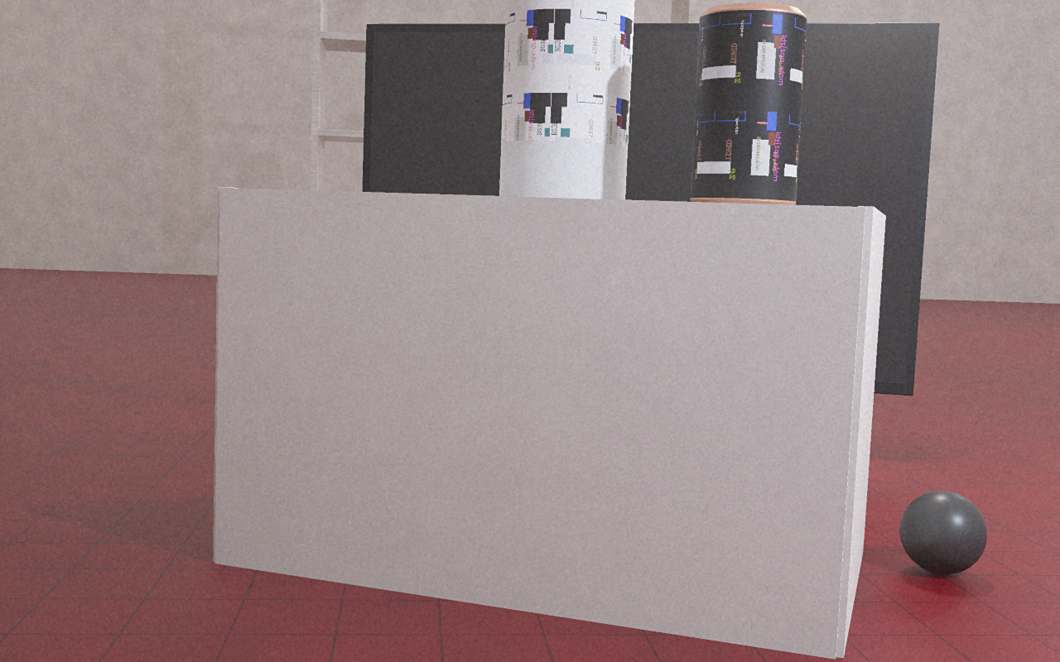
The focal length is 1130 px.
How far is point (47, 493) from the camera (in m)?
0.90
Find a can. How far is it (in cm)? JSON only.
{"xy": [748, 103], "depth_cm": 68.1}
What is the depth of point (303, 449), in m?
0.71
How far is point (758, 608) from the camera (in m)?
0.62
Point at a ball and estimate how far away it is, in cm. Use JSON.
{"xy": [943, 532], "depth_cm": 75.2}
